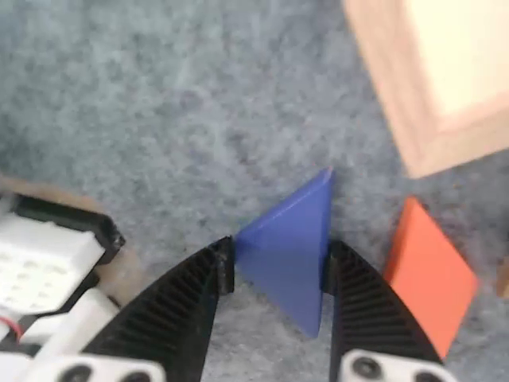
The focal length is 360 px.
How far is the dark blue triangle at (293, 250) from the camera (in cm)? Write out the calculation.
Physical size ≈ 3.1 cm
Edges: (235, 246), (326, 253)
Size in pixels = sqrt((326 - 235)^2 + (253 - 246)^2) = 91 px
Depth = focal length * physical size / size in pixels = 360 * 3.1 / 91 = 12.3 cm
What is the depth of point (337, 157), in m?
0.106
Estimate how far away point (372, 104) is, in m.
0.097
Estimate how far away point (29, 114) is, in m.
0.116
